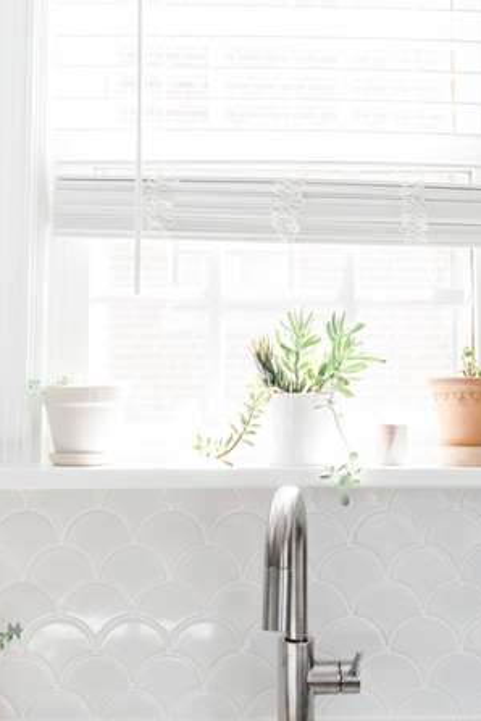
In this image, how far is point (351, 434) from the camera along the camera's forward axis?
1.81 meters

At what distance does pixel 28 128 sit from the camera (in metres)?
1.70

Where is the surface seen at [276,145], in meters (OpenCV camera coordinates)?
(0.06, -0.33, 1.78)

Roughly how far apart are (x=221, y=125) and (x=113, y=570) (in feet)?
2.25

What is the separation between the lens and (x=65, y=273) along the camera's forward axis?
5.94 ft

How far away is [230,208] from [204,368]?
0.86ft

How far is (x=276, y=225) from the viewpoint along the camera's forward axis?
1.74m

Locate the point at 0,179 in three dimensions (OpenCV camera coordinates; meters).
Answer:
(-0.35, -0.27, 1.69)

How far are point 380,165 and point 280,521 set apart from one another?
58cm

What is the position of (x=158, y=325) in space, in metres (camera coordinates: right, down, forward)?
(-0.13, -0.06, 1.84)

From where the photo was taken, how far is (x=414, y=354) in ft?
6.09

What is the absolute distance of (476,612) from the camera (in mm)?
1726

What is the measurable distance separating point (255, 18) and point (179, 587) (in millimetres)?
868

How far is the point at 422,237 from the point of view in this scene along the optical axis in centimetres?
175

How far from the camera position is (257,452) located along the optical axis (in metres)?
1.76

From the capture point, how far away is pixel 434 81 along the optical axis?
182cm

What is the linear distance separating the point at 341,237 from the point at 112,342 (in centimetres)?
40

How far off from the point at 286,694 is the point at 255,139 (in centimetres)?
81
